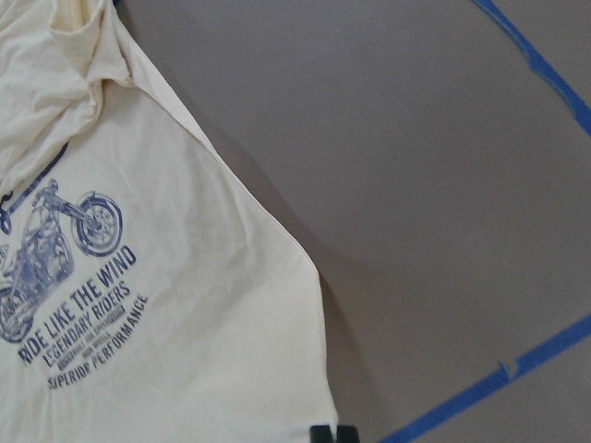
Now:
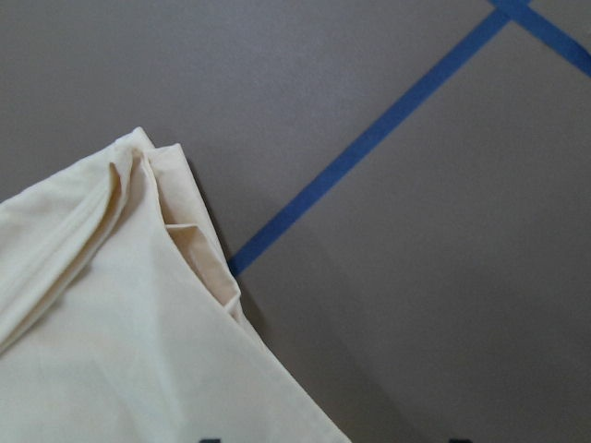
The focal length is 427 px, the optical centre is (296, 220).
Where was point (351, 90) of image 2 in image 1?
out of view
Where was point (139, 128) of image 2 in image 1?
out of view
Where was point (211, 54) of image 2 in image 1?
out of view
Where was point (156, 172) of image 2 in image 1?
out of view
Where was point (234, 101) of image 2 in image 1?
out of view
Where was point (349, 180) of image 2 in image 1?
out of view
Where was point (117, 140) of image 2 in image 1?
out of view
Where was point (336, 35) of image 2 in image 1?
out of view
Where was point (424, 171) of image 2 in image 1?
out of view
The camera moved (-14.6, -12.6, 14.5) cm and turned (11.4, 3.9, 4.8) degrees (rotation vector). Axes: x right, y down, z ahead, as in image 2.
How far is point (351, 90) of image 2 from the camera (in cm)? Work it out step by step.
In image 1: out of view, so can't triangulate
Depth: about 22.5 cm
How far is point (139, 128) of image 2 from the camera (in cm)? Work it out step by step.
In image 1: out of view, so can't triangulate
Depth: about 24.2 cm
